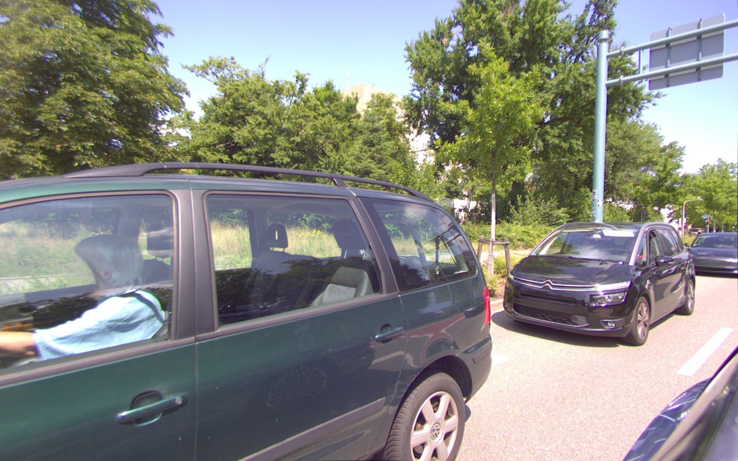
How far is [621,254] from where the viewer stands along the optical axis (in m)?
6.41

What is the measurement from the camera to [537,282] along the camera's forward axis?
526cm

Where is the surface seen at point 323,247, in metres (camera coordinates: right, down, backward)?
(-0.23, 0.12, -2.21)

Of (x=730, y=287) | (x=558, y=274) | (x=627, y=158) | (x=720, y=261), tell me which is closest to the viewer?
(x=558, y=274)

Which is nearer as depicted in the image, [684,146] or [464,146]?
[464,146]

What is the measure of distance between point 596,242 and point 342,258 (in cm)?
629

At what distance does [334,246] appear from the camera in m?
2.19

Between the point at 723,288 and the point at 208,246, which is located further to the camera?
the point at 723,288

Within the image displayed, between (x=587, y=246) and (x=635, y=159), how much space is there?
37556mm

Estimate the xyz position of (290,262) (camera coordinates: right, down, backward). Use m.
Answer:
(-0.66, 0.31, -3.39)

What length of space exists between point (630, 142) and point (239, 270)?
124 ft

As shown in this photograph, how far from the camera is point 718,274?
41.4 feet

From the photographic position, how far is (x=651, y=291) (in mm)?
5240

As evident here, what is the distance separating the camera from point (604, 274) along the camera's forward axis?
4.92 metres

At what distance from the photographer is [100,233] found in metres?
1.52

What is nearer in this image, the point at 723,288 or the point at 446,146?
the point at 446,146

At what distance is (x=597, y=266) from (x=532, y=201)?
20.5 metres

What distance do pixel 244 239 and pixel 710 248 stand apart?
16505mm

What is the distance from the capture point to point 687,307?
264 inches

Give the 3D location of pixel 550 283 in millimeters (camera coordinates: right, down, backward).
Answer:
(2568, 766, -5262)

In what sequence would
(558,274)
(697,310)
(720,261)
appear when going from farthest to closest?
1. (720,261)
2. (697,310)
3. (558,274)

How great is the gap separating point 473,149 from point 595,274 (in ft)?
14.3

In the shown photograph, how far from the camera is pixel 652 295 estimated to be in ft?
17.1
